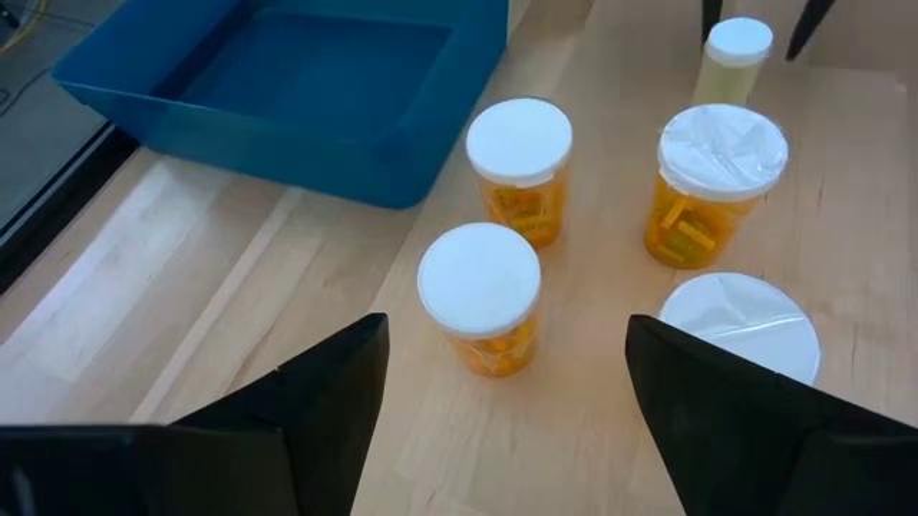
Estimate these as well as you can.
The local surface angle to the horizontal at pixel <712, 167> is 4°.
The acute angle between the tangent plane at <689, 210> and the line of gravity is 16°.
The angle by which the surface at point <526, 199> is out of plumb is 10°.
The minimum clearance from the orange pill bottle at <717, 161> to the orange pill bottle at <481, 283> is 61 mm.
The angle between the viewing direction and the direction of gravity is 33°.
